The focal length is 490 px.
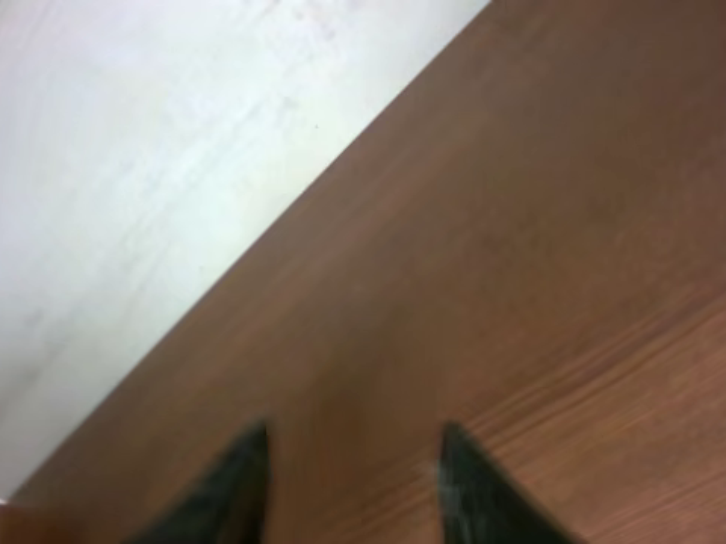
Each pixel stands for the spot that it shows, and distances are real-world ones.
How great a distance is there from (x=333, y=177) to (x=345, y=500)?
379 millimetres

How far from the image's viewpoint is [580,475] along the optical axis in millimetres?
321

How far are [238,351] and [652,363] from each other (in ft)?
1.520

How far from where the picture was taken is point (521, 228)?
41.9 cm

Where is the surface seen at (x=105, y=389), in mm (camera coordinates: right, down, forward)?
(-432, 196, 814)

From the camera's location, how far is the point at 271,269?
64.3 cm

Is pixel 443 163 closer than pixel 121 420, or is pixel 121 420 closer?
pixel 443 163

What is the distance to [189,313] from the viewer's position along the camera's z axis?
2.443ft

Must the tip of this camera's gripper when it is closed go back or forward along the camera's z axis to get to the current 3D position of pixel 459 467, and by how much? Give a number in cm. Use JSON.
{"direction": "back", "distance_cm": 2.1}

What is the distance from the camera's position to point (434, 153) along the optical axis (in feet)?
1.721

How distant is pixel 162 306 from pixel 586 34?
2.079ft

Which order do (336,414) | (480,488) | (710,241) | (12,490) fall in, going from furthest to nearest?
1. (12,490)
2. (336,414)
3. (710,241)
4. (480,488)

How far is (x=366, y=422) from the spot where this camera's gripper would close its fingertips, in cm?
36.9

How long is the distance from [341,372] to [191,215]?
0.299 metres

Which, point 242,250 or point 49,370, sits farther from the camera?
point 49,370

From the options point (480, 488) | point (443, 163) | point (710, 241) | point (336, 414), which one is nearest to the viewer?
point (480, 488)

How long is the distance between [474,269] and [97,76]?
41.5cm

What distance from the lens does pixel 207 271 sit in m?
0.705

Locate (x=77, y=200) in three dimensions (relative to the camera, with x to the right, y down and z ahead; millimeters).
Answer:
(-335, -84, 570)

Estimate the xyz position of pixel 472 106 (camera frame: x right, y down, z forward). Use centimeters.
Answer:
(11.5, -17.3, 51.3)

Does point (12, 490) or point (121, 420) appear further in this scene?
point (12, 490)

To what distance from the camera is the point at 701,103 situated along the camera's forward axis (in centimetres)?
35.9

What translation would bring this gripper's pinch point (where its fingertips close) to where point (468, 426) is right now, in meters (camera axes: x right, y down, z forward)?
(0.083, 0.086, 0.289)

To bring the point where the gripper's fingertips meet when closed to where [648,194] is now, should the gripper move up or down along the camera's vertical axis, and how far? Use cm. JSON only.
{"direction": "up", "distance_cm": 9.2}

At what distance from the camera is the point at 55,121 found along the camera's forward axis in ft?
1.644

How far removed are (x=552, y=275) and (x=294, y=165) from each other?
36.7 centimetres

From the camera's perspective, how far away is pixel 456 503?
0.252 ft
